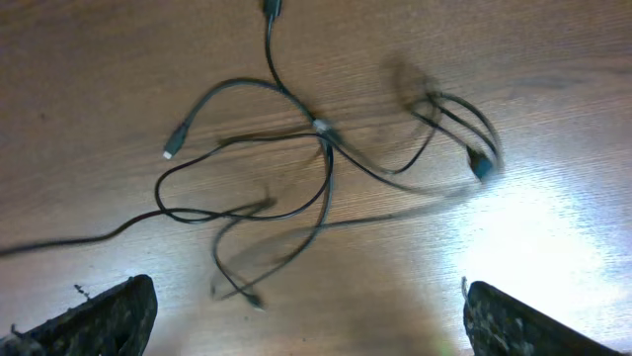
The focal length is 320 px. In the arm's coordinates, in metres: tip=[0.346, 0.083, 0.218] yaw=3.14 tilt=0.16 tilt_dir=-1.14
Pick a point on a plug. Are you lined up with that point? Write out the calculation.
Plug: at (176, 139)
Where the gripper would land: (330, 149)
Offset right in the image ≈ -0.155 m
Offset up in the image ≈ 0.007 m
Image right, in the arm's axes = (cos(yaw), sin(yaw)) = (cos(3.14), sin(3.14)) = (-1.000, 0.002)
Image up, in the arm's axes = (-sin(yaw), cos(yaw)) = (-0.002, -1.000)
Move = offset right × image right + offset up × image up = -0.155 × (-1.000, 0.002) + 0.007 × (-0.002, -1.000) = (0.155, -0.007) m
New position = tip + move = (0.346, 0.083) + (0.155, -0.007) = (0.501, 0.076) m
Length of the move = √(0.155² + (-0.007)²) = 0.155 m
Lined up (within 0.02 m)? 0.155 ≥ 0.02, so no
